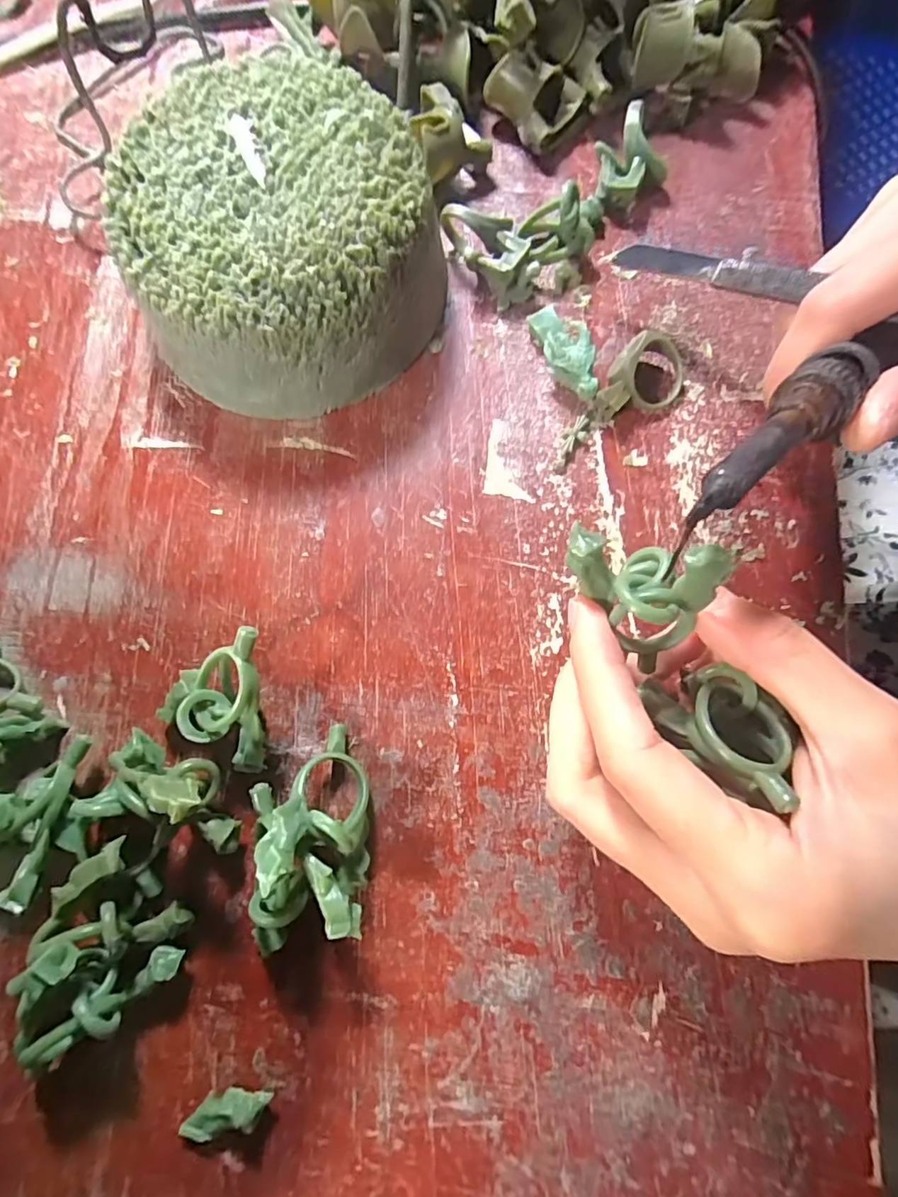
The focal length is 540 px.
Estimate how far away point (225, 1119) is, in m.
0.144
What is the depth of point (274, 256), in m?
0.161
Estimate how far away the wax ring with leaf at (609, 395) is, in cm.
19.2
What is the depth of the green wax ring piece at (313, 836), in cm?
15.4
